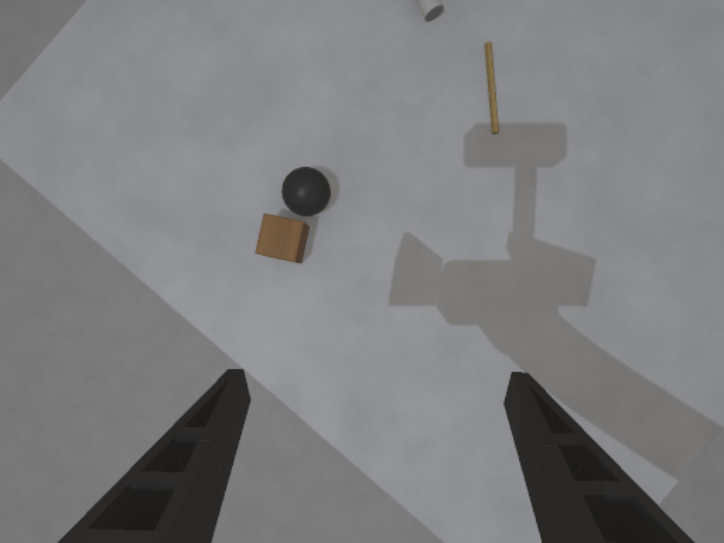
camera to the ball at [306, 191] distance pls
In cm, please. Round it.
Answer:
31 centimetres
What depth would a depth sensor at the camera report for the cube at [282, 238] in cm? Round it.
Answer:
32 centimetres
Would you say the spot at pixel [481, 149] sits under 50 centimetres away from the camera? Reply YES or NO.
Answer:
YES
Check: the spot at pixel [37, 200] nearer than 200 centimetres to camera? Reply YES or NO.
Answer:
YES
Depth of the spot at pixel [410, 481] from the viewer in cm? Round it.
Answer:
34 centimetres
